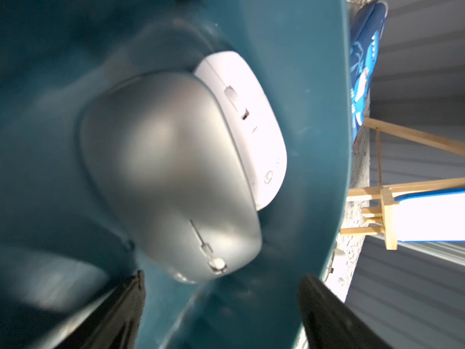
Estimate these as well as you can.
Which border of the frame, left or right, lies nearest the grey mouse at x=158, y=130?
=> left
Would it be accurate to say the grey mouse at x=158, y=130 is farther from the camera than the white mouse at x=225, y=73?
=> no
